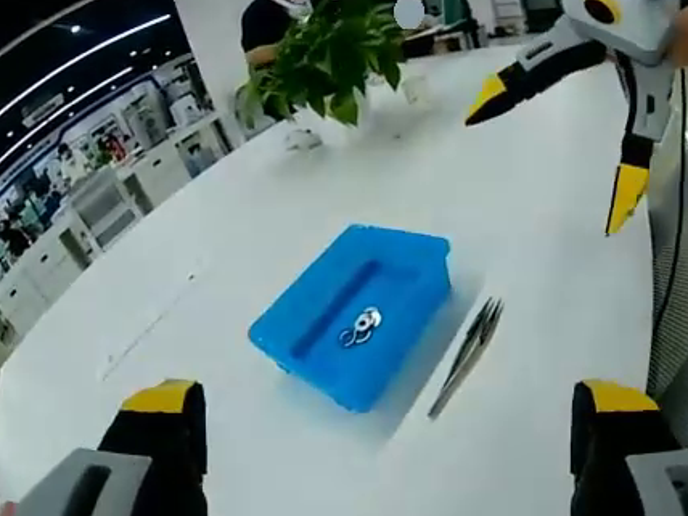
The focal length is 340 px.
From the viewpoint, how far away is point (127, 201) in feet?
7.25

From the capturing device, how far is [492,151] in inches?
19.76

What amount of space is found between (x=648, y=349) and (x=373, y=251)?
0.29m

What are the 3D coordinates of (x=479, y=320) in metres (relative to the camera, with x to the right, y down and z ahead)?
(0.117, 0.056, 0.276)

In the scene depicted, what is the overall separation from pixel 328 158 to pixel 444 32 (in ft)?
4.23

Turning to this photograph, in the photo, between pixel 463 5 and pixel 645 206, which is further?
pixel 463 5

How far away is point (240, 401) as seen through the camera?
302 millimetres

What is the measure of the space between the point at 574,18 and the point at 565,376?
0.27 m

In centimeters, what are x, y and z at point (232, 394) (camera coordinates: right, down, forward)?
(-11.5, 13.8, 31.2)

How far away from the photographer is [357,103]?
637 mm

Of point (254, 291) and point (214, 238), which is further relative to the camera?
point (214, 238)

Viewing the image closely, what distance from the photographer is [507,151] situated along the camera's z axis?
0.48 metres

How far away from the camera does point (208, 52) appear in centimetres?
314.5

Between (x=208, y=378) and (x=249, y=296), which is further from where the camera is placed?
(x=249, y=296)

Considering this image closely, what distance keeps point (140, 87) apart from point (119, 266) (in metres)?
4.75

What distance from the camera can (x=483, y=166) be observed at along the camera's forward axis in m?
0.47

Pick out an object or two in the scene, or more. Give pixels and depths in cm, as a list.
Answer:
- blue container (356, 314): 33.7 cm
- potted green plant (330, 58): 52.8 cm

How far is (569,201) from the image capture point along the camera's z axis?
13.51 inches
